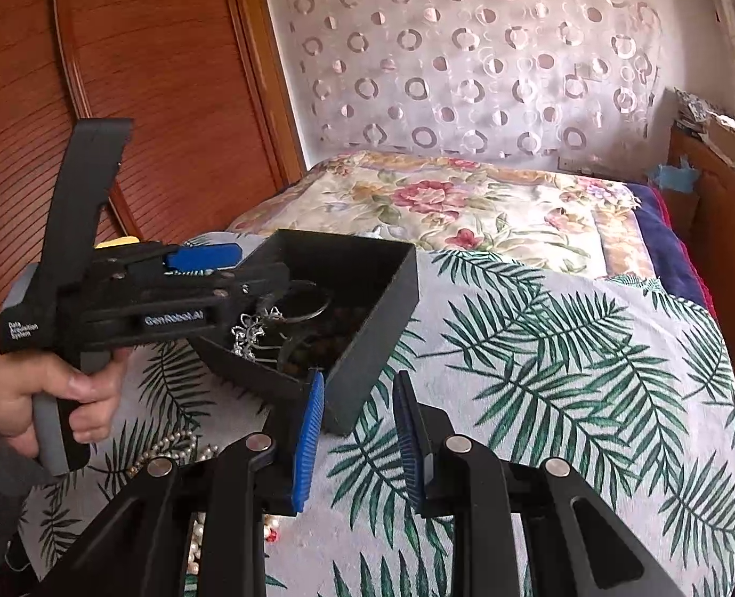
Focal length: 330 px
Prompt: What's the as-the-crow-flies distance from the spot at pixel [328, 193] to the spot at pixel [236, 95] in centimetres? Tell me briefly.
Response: Roughly 54.6 centimetres in a straight line.

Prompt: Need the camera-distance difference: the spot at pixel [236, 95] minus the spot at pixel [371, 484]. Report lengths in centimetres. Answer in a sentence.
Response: My estimate is 84.2 centimetres.

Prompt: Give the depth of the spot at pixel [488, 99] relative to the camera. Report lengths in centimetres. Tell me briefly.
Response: Looks like 154.6 centimetres.

